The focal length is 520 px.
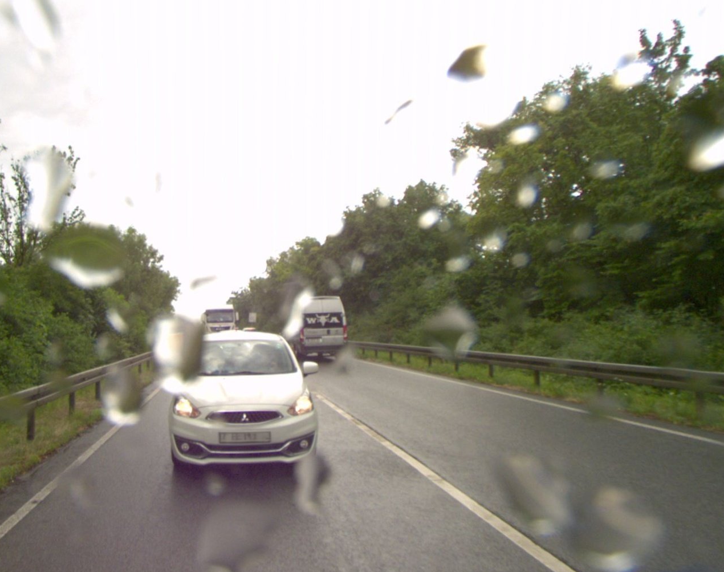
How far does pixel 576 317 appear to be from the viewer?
19163 millimetres

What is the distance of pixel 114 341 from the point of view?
2093cm

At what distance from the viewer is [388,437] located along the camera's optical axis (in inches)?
305

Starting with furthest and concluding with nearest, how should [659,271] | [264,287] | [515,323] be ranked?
1. [264,287]
2. [515,323]
3. [659,271]

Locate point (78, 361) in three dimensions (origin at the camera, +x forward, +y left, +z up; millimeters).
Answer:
(13656, 8304, -2180)

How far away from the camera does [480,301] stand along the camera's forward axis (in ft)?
71.6

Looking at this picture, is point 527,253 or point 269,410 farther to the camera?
point 527,253

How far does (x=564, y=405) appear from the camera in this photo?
11.1 meters

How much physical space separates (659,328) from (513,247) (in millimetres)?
6062

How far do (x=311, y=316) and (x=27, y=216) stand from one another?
45.1 ft

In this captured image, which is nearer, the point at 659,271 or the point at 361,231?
the point at 659,271

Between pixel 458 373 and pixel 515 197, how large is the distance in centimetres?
820

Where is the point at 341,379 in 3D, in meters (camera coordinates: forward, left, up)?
(15.83, 0.75, -2.83)

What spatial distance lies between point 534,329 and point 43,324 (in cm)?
1415

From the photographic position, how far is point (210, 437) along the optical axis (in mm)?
5296

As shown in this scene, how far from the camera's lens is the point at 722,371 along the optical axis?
1205cm

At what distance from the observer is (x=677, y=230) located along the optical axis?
15.2m

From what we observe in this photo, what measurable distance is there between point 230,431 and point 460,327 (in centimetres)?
1750

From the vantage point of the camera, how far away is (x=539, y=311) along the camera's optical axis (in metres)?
20.9

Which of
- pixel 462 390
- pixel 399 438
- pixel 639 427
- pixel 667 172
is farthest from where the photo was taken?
pixel 667 172

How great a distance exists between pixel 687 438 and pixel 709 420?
137 centimetres

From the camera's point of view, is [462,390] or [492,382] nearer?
[462,390]

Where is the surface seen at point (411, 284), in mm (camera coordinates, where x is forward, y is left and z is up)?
(30950, -2357, 9)
